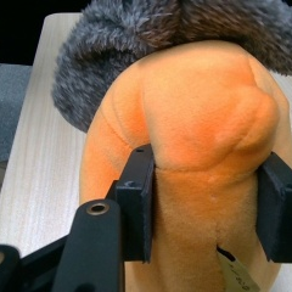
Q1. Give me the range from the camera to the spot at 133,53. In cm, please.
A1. Approximately 12.5 centimetres.

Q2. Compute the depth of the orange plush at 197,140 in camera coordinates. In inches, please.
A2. Estimated at 3.1 inches.

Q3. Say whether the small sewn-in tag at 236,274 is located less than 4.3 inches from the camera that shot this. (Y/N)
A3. Y

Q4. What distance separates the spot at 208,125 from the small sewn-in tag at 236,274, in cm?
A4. roughly 4.7 centimetres

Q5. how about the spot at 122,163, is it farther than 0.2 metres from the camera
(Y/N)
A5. N

